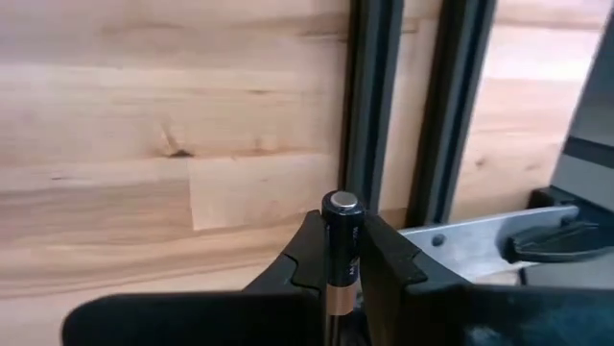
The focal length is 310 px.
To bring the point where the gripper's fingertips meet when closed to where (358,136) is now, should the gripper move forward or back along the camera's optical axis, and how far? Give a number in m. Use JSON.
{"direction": "forward", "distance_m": 0.067}

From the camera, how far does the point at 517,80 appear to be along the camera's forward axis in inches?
8.20

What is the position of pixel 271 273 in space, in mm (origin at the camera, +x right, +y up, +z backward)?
(-9, -21, -65)

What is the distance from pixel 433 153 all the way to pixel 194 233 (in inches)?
6.12

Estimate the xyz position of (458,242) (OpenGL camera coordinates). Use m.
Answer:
(0.103, -0.049, -0.220)

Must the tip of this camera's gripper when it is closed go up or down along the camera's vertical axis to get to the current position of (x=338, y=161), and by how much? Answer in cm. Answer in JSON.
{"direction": "up", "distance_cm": 2.6}

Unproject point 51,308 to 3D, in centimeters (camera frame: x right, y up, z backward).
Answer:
(-14.7, -7.6, -17.4)

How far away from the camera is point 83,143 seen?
0.488 feet

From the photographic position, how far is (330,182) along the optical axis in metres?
0.20

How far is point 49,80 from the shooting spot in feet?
0.45

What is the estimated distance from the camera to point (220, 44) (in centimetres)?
15.1

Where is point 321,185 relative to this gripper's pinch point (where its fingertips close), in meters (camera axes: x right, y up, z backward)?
(-0.005, 0.011, -0.088)

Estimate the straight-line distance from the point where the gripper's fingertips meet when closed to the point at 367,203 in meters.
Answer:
0.09

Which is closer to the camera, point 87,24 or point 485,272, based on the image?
point 87,24

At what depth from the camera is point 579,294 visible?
0.04 metres

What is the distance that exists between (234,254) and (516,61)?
221 mm

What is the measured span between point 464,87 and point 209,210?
16.7 cm

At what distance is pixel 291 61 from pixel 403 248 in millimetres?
121

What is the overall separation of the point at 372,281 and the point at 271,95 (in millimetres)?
120

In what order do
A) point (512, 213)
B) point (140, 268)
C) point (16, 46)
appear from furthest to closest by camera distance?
point (512, 213) > point (140, 268) > point (16, 46)

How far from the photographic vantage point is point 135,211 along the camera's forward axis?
0.17 meters

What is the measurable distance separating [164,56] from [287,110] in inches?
2.57

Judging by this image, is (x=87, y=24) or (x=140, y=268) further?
(x=140, y=268)

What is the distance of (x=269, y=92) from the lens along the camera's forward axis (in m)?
0.17

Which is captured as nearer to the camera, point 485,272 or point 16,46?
point 16,46

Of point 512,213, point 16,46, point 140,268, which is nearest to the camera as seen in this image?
point 16,46

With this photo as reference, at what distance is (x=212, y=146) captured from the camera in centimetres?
16.7
